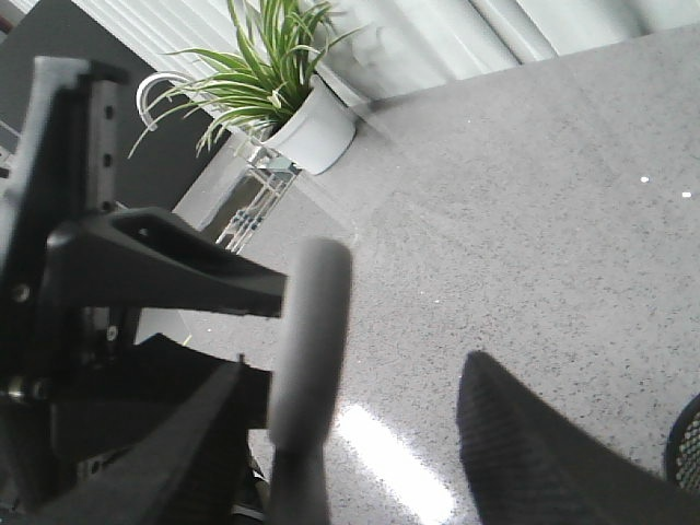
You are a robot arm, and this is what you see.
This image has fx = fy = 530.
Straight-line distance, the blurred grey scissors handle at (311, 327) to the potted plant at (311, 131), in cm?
approx. 102.2 cm
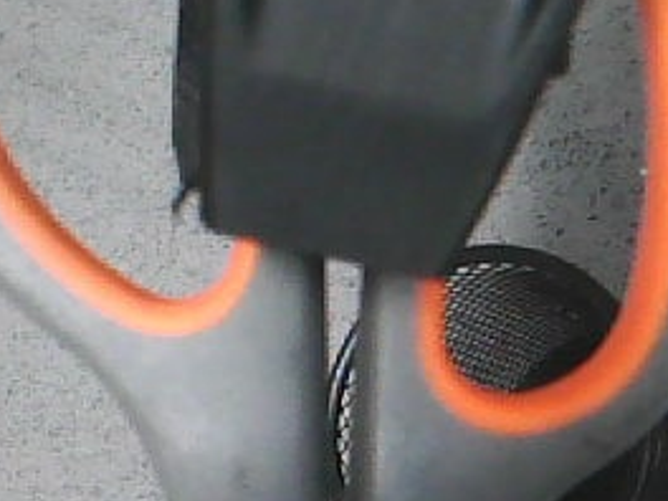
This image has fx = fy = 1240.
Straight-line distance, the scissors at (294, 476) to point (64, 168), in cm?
approx. 44.9 cm
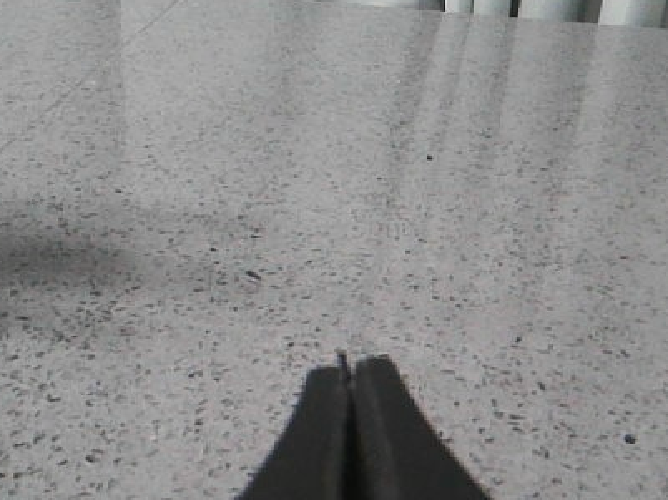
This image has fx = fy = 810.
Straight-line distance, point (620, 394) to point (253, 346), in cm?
approx. 10.6 cm
